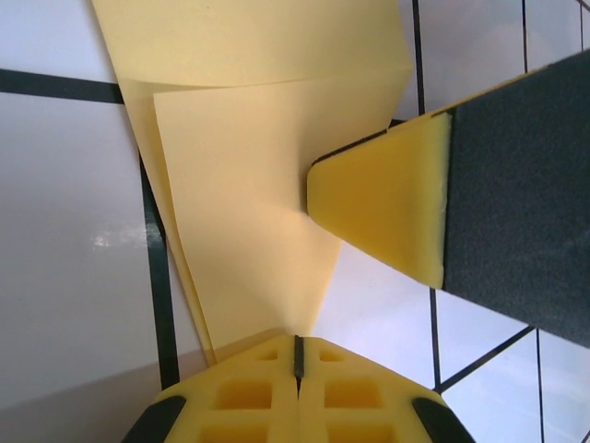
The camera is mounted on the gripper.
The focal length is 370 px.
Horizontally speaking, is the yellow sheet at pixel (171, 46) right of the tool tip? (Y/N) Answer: N
